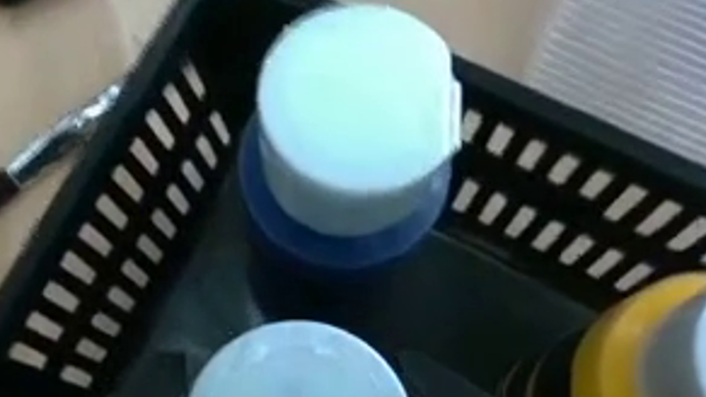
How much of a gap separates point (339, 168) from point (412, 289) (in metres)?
0.101

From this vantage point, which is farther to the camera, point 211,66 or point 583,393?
point 211,66

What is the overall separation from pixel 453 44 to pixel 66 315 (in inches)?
4.91

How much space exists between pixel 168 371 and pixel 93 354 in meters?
0.092

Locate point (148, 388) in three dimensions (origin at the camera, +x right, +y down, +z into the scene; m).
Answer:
(-0.024, 0.022, 0.089)

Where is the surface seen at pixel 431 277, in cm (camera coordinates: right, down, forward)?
(1.9, 2.0, 19.9)

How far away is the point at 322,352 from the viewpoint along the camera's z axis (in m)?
0.089

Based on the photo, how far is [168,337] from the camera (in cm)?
19.0

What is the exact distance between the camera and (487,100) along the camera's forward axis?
160mm

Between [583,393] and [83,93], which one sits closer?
[583,393]

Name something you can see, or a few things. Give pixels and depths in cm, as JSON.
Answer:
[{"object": "black slotted basket", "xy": [90, 318], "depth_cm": 16.7}]

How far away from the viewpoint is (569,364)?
14.0 cm

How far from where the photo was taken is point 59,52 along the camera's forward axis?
0.214m

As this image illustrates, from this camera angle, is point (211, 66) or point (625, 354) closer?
point (625, 354)

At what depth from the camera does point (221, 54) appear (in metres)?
0.175

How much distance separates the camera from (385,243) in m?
0.119

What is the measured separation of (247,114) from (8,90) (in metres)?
0.071

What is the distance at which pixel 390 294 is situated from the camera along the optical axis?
0.197 m
